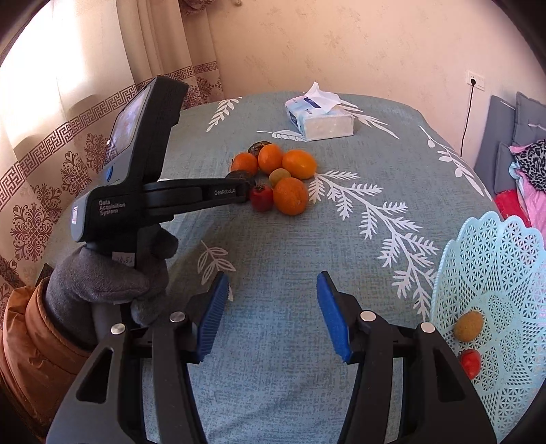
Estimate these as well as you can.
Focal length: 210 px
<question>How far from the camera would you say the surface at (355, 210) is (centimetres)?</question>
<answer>It's about 21.9 centimetres away.</answer>
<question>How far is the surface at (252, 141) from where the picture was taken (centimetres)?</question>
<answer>Around 35.4 centimetres.</answer>
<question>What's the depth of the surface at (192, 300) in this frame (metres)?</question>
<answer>Maybe 0.088 metres.</answer>
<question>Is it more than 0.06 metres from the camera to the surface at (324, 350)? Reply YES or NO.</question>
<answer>YES</answer>
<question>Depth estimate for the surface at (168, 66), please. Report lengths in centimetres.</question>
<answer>Estimated at 58.3 centimetres.</answer>
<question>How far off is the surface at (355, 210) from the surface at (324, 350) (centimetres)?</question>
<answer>15.0 centimetres or so.</answer>
